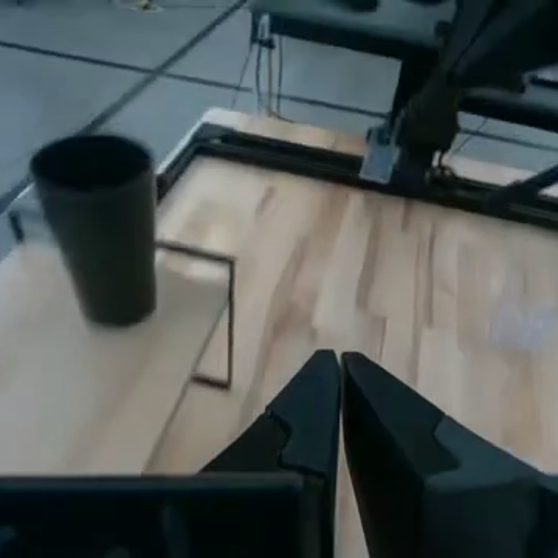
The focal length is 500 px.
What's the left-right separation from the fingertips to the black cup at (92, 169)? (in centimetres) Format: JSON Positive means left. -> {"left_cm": 13.7}
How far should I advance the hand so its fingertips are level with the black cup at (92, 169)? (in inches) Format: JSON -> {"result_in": 8.6}
